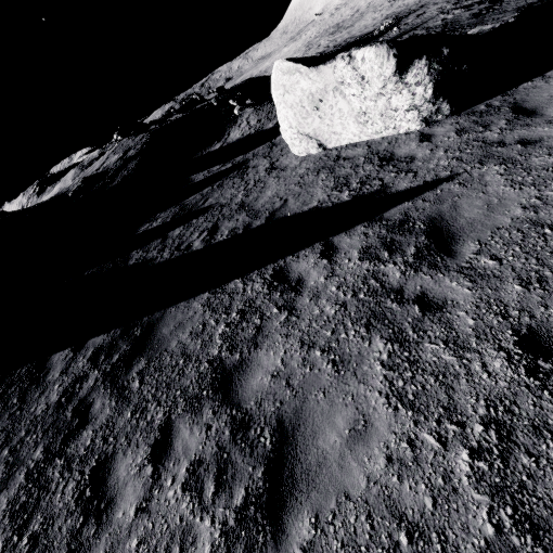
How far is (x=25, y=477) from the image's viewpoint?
18.6 feet

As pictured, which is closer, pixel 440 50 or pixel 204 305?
pixel 204 305

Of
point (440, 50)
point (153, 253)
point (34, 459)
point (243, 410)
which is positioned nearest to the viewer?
point (243, 410)

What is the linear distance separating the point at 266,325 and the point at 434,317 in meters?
2.58

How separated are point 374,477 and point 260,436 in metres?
1.46

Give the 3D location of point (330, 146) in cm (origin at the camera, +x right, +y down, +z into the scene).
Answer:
(162, -391, 1026)

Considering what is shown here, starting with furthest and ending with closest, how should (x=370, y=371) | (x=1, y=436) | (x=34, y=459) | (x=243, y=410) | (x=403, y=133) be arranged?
(x=403, y=133) → (x=1, y=436) → (x=34, y=459) → (x=243, y=410) → (x=370, y=371)

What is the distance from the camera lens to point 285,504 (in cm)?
364

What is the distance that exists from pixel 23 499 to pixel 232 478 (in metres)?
3.62

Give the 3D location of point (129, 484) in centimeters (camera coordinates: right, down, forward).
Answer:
(-193, 273, 473)

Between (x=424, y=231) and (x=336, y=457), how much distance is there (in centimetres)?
374

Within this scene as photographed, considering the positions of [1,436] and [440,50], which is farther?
[440,50]

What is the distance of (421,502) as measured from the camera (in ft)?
10.2

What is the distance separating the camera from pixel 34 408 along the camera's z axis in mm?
6908

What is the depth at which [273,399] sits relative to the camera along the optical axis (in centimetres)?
464

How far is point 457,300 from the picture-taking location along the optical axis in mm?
4419

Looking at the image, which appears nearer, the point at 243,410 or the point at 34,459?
the point at 243,410

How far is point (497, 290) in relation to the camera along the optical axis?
426cm

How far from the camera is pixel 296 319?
554 cm

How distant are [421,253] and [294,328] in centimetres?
229

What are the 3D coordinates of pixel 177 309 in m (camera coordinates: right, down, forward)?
(-2.06, 0.67, 7.32)

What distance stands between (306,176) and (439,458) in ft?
25.4

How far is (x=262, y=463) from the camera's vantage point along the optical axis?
4074mm
